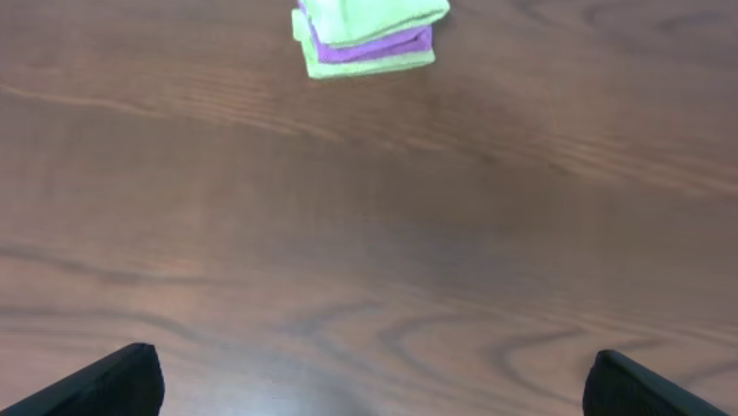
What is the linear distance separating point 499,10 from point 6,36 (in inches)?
25.63

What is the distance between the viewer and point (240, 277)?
496 millimetres

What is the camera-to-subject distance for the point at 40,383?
45.3 cm

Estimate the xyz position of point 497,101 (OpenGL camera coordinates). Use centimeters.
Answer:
(16.2, 13.4, -58.2)

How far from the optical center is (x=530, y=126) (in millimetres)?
572

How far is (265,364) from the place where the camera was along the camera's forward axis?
0.47m

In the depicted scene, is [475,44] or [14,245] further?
[475,44]

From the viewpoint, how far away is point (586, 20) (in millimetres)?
632

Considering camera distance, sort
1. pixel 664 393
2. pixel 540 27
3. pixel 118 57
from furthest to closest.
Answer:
pixel 540 27
pixel 118 57
pixel 664 393

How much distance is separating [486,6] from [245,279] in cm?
48.2

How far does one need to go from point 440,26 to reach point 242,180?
0.33 metres

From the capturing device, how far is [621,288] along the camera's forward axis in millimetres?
505

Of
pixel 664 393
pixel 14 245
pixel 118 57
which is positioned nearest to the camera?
pixel 664 393

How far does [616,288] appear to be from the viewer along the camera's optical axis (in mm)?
505

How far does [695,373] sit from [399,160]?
38.8 cm

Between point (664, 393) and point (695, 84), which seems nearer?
point (664, 393)

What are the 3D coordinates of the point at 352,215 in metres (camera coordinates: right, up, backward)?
(-0.018, -0.009, -0.523)

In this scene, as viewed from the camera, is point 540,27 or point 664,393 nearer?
point 664,393

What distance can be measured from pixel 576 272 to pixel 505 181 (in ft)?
0.42

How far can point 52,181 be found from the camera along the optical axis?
52.5 centimetres

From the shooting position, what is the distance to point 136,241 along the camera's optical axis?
0.51 metres

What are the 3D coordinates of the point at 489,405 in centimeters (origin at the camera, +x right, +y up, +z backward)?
(12.0, -19.7, -46.1)

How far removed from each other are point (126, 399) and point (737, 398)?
1.949ft
